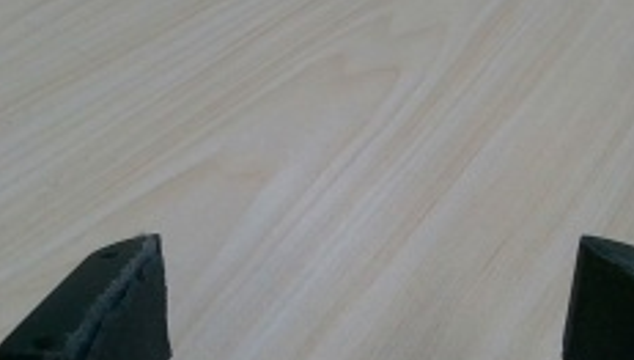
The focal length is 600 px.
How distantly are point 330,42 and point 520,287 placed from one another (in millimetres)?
129

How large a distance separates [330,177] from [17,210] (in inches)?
3.89

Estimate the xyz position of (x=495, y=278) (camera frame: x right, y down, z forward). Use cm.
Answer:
(5.5, 3.1, 18.1)

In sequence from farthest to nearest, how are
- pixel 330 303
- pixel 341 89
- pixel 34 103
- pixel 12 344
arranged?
pixel 341 89, pixel 34 103, pixel 330 303, pixel 12 344

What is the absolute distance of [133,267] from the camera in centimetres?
8.9

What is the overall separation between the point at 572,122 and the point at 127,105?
0.169 metres

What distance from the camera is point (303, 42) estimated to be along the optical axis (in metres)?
0.252

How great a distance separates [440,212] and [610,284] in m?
0.107

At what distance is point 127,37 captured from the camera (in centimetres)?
24.2

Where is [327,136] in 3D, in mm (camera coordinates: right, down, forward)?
(4, -15, 216)

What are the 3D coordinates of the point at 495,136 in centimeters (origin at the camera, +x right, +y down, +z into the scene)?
(6.7, -1.6, 22.5)

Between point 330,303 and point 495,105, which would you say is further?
point 495,105

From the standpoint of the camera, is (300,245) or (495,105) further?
(495,105)

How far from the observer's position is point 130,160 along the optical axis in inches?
7.83

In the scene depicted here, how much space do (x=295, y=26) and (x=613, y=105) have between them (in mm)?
135

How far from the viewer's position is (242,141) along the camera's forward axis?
210 mm

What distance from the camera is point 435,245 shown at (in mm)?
187

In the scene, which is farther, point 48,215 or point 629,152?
point 629,152

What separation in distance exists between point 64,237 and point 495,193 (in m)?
0.140

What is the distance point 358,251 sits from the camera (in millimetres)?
183

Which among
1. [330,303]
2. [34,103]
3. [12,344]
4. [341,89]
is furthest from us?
[341,89]

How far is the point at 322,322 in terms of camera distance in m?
0.165

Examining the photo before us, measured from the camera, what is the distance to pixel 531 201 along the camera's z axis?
0.204 metres
